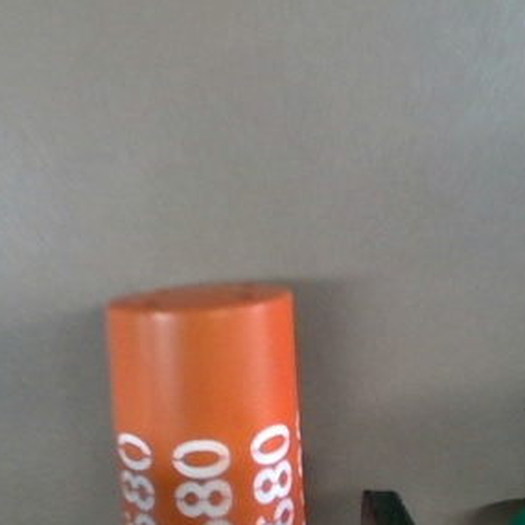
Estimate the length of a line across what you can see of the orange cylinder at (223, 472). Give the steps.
True size ≈ 4.4 cm
Endpoints: (119, 479), (301, 467)
Size in the image = sqrt((301 - 119)^2 + (479 - 467)^2) = 182 px
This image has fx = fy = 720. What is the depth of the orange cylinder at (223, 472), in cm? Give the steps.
Distance from the camera = focal length * true size / size in the image = 720 * 4.4 / 182 = 17.4 cm
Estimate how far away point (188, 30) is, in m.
0.190
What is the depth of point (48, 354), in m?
0.200
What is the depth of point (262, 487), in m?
0.163
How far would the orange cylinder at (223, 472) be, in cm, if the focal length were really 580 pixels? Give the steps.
Distance from the camera = focal length * true size / size in the image = 580 * 4.4 / 182 = 14.0 cm
